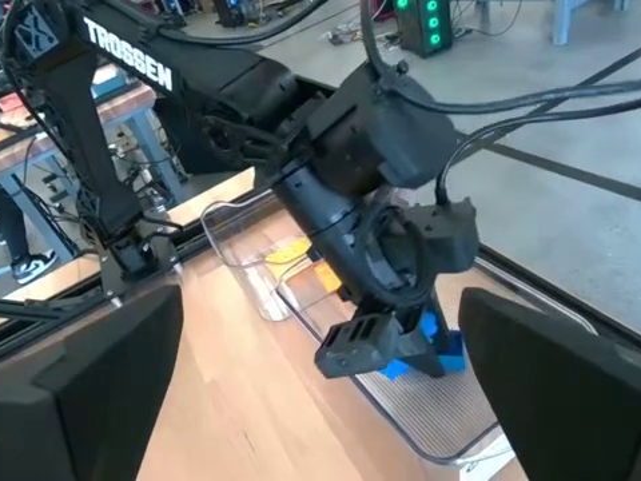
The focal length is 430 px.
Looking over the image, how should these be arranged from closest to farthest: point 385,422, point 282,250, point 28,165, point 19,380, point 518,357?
point 19,380, point 518,357, point 385,422, point 282,250, point 28,165

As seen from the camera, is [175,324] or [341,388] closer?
[175,324]

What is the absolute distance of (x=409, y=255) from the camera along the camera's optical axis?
307mm

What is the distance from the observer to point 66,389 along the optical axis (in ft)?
0.196

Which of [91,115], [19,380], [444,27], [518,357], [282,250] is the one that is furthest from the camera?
[444,27]

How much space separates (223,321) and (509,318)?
0.488 m

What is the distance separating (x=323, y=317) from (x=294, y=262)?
0.103 metres

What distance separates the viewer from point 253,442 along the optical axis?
407mm

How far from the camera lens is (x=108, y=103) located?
1.636 metres

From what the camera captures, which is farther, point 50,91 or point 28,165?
point 28,165

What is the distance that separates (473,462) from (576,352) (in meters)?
0.292

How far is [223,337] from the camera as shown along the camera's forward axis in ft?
1.707

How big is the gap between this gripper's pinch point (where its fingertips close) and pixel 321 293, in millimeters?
427

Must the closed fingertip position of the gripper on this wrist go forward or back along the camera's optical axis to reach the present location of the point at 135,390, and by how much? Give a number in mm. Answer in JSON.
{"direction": "back", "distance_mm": 27}

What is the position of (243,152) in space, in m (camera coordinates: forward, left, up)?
(0.301, 0.055, 0.062)

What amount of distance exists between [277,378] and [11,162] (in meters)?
1.576

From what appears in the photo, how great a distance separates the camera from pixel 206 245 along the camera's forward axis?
2.210 ft

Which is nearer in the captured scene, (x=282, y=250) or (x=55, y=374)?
(x=55, y=374)

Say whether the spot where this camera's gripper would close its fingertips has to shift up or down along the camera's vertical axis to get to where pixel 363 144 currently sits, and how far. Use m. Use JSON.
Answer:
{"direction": "up", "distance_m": 0.074}

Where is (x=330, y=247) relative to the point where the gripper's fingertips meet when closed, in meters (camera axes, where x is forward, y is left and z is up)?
(0.193, -0.007, 0.013)

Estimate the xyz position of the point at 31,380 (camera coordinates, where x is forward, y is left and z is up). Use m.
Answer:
(0.057, 0.041, -0.020)

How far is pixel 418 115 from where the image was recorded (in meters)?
0.268

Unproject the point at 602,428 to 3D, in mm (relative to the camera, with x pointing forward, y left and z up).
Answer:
(70, -43, -29)

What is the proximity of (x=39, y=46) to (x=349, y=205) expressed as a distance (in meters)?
0.335

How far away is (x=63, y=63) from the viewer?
41.1cm

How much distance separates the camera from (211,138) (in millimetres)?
311

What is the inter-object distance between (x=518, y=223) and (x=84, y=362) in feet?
6.034
